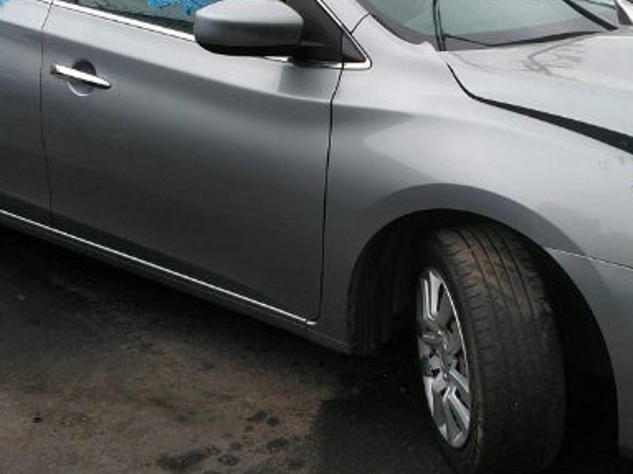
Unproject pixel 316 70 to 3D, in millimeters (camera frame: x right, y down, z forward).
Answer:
(1, -474, 3226)

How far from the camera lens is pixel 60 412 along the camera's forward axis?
11.7 ft

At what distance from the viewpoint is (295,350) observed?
391 cm

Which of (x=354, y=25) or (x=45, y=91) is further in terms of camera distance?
(x=45, y=91)

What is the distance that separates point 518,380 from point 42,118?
6.43ft

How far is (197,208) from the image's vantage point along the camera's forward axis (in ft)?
11.6

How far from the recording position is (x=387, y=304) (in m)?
3.29

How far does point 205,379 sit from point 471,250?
3.99 feet

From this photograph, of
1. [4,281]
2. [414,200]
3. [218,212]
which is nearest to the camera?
[414,200]

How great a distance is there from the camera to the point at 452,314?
300 centimetres

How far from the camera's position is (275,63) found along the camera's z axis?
10.9ft

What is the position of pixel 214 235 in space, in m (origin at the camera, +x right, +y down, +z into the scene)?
(-0.31, -0.01, 3.51)

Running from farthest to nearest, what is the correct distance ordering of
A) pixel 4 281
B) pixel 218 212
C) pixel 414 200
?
pixel 4 281, pixel 218 212, pixel 414 200

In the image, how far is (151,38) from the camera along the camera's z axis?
3.62 metres

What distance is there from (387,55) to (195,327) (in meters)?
1.42

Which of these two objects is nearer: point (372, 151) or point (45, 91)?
point (372, 151)

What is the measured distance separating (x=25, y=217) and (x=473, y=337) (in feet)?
6.58

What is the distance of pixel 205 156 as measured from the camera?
3449 millimetres

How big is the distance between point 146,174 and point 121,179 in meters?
0.12

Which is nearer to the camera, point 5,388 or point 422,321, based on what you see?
point 422,321

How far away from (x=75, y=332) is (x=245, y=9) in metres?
1.51

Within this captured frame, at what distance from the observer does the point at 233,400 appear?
361cm

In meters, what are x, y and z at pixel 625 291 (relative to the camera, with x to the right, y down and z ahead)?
(0.72, 0.13, 2.62)
